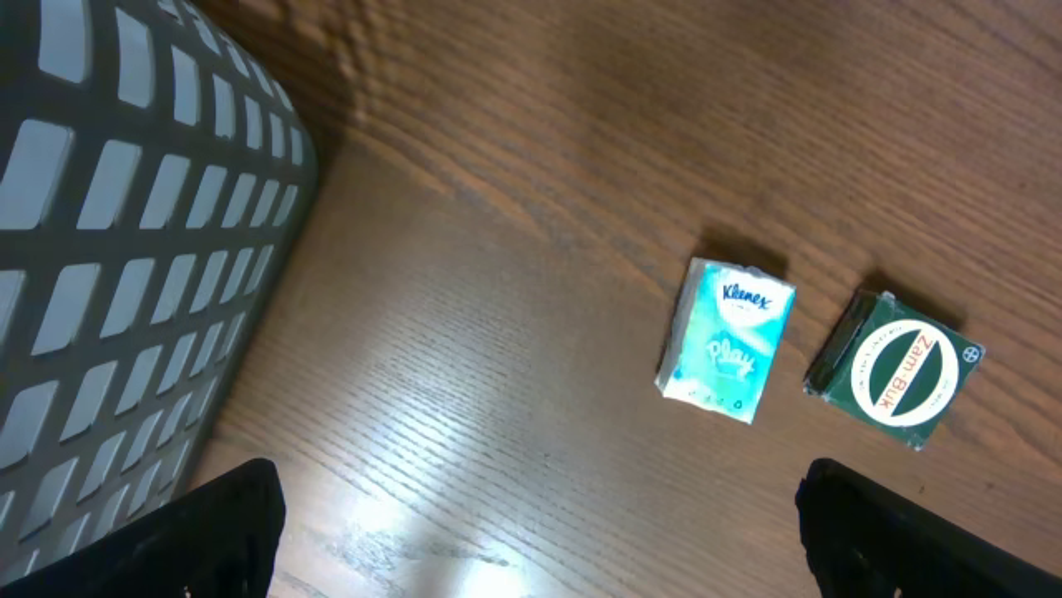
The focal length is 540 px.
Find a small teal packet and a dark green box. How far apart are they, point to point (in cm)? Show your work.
Small teal packet: pixel (735, 301), depth: about 27.4 cm
Dark green box: pixel (893, 364), depth: about 27.7 cm
Difference across the image: about 9.0 cm
Depth difference = 27.7 - 27.4 = 0.3 cm
Straight-line distance = sqrt(difference across the image^2 + depth difference^2) = sqrt(9.0^2 + 0.3^2) = 9.0 cm
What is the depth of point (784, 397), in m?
0.31
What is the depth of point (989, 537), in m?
0.31
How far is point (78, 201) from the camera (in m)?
0.13
